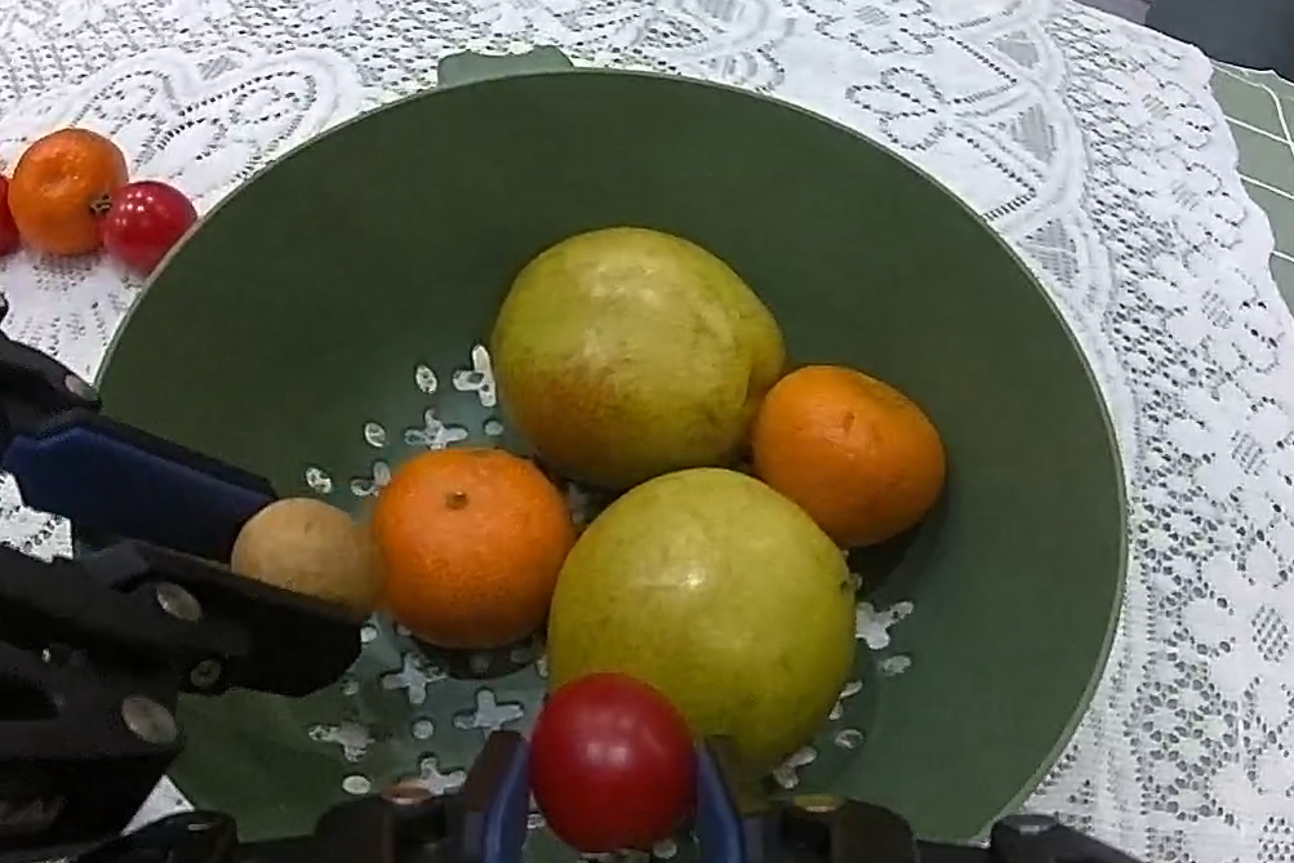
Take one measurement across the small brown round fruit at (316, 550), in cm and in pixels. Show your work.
Physical size ≈ 2.6 cm
Edges: (243, 525), (379, 572)
Apparent size = sqrt((379 - 243)^2 + (572 - 525)^2) = 144 px
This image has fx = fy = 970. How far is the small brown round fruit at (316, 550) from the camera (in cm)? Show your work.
Distance from the camera = focal length * physical size / apparent size = 970 * 2.6 / 144 = 17.5 cm
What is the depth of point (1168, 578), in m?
0.246
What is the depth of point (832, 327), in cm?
22.7
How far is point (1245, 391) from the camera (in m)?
0.283
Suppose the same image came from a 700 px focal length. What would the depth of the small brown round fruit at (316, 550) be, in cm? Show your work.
Distance from the camera = focal length * physical size / apparent size = 700 * 2.6 / 144 = 12.6 cm
